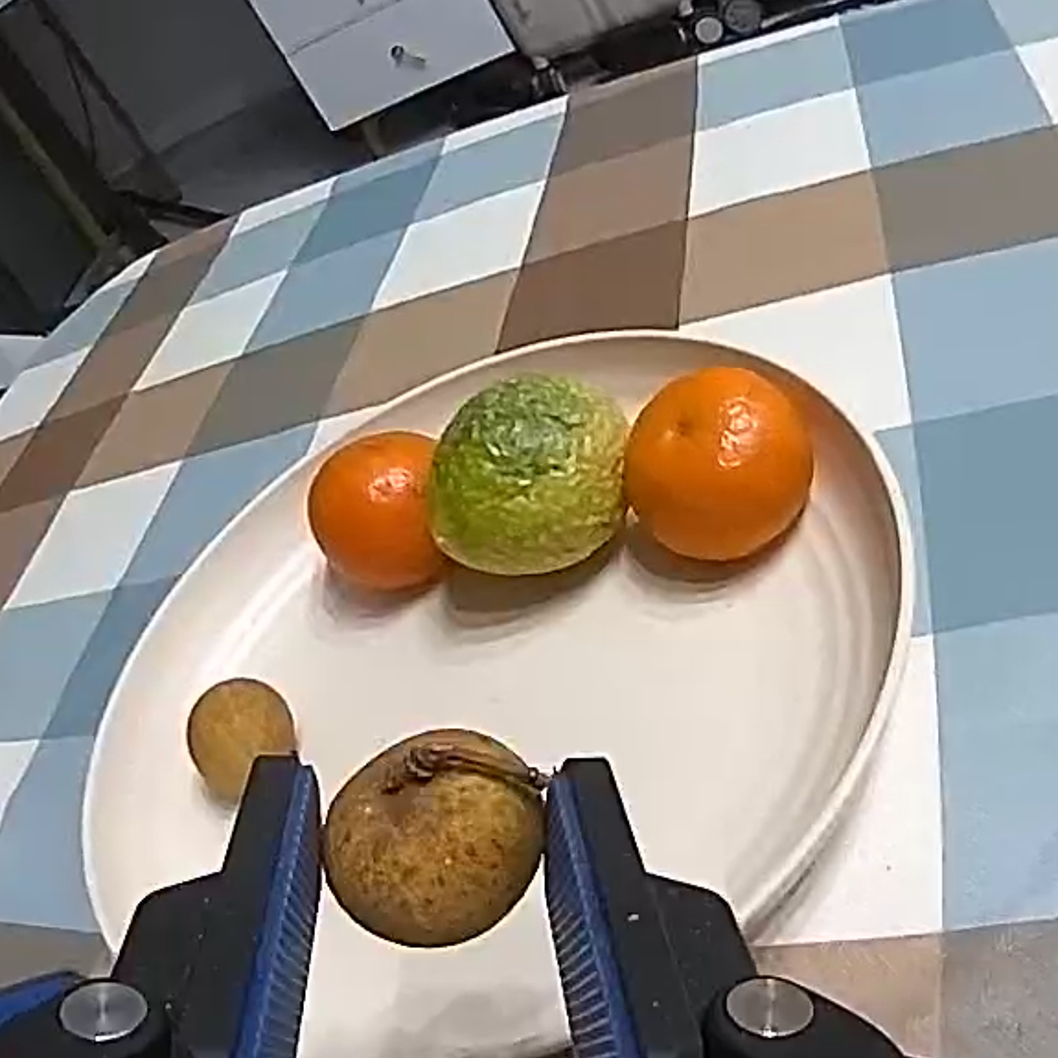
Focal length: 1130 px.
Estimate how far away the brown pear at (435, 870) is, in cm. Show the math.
True span ≈ 2.6 cm
Opposite edges: (435, 729), (435, 948)
Span in the image = 948 - 729 = 219 px
Distance from the camera = focal length · true span / span in the image = 1130 · 2.6 / 219 = 13.4 cm
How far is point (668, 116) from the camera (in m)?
0.456
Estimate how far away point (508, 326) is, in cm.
39.7
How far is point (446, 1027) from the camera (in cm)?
20.7
